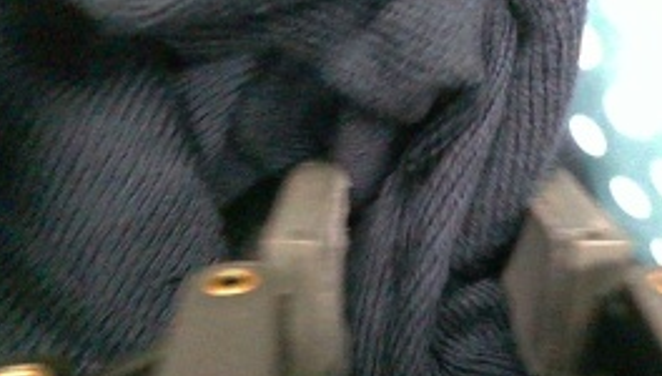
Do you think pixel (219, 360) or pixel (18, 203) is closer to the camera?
Pixel (219, 360).
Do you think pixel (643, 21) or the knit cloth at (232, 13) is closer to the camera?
The knit cloth at (232, 13).
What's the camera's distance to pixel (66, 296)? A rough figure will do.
4 in.
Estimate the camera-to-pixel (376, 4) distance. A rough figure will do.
3 in.
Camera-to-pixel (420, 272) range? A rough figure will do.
3 in.
